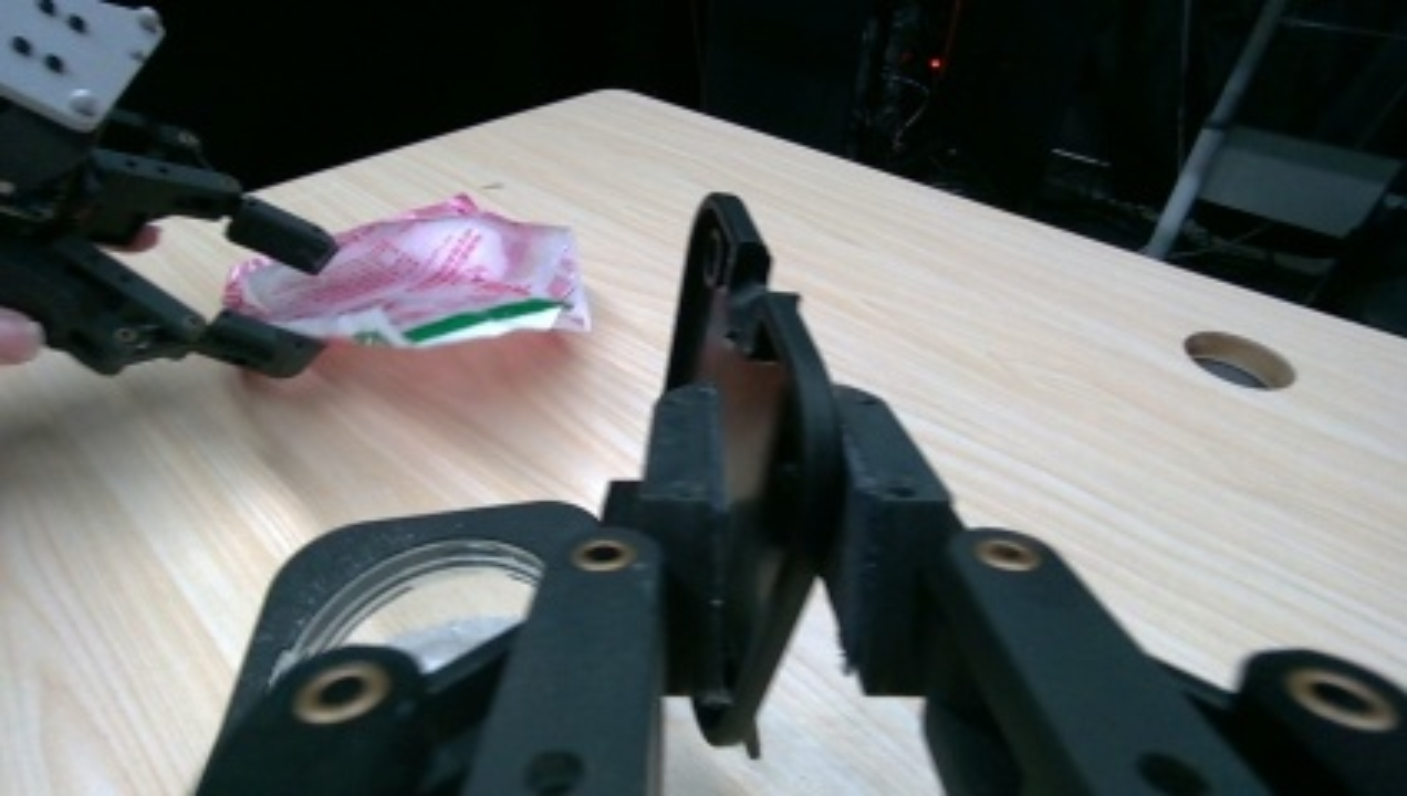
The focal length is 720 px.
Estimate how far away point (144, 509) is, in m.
0.27
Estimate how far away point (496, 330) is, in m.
0.30
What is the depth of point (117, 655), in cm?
22.7
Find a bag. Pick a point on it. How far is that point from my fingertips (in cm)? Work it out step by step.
Where the fingertips would meet: pixel (759, 439), depth ≈ 11.2 cm
Bag: pixel (413, 273), depth ≈ 31.9 cm
Ahead = object depth - fingertip depth = 31.9 - 11.2 = 20.7 cm
Right of the fingertips ≈ -13.7 cm
Down from the fingertips ≈ -6.1 cm
Total distance = √(ahead² + right² + down²) = √(20.7² + (-13.7)² + (-6.1)²) = 25.6 cm
